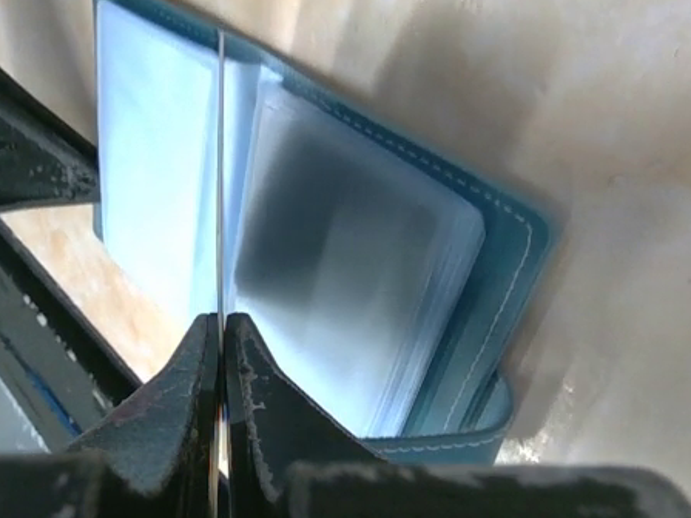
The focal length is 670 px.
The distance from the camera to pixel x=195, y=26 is 0.177 m.
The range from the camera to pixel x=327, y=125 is 0.154 m.
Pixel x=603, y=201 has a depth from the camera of 0.125 m.
